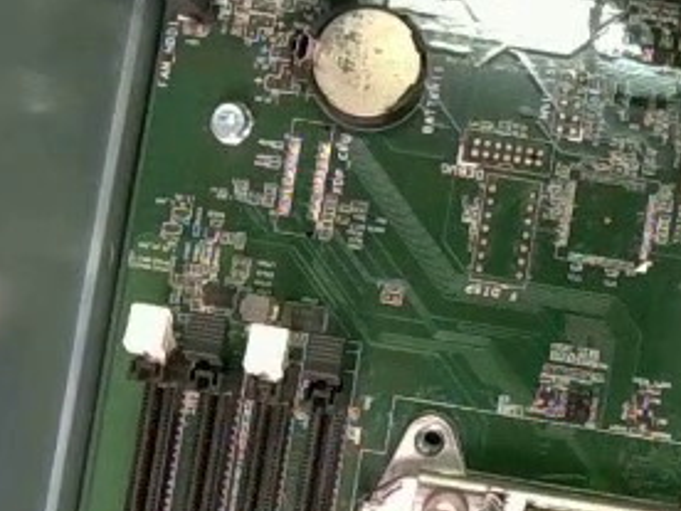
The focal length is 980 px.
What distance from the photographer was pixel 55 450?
180 mm

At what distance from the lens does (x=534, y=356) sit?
178 millimetres

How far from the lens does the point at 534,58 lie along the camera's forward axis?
0.599ft

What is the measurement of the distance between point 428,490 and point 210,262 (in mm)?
58

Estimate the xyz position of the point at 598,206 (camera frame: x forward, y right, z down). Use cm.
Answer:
(17.9, 4.8, -0.9)

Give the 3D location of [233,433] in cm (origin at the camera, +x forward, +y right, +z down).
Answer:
(18.1, -1.9, 3.2)

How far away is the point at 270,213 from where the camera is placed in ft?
0.615

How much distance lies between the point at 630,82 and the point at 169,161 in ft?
0.287

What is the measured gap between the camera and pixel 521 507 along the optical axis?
17.0 centimetres

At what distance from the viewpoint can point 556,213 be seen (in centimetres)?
18.0

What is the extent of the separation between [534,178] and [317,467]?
0.067m

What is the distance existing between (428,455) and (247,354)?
3.9cm

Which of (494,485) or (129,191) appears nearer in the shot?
(494,485)

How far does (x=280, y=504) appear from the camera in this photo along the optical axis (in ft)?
0.590

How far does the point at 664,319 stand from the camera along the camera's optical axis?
175 mm

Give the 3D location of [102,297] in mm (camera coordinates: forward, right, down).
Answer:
(188, -43, 8)

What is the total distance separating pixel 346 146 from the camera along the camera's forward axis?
0.186 m

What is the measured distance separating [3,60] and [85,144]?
3.0cm
